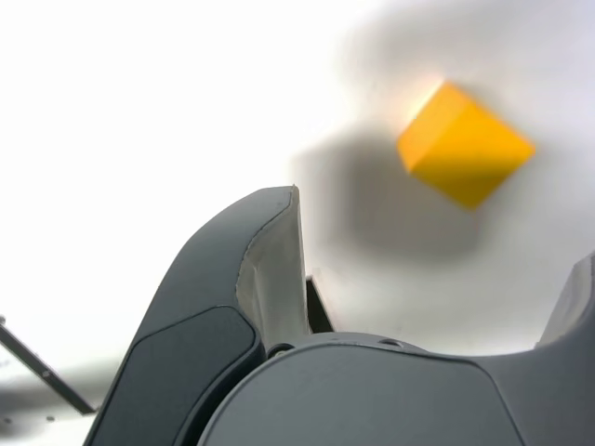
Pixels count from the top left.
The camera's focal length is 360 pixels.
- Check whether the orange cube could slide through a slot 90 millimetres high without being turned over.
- yep
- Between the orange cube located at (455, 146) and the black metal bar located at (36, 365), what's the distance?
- Roughly 391 millimetres.
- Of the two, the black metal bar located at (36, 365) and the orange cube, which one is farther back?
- The black metal bar lies farther out.
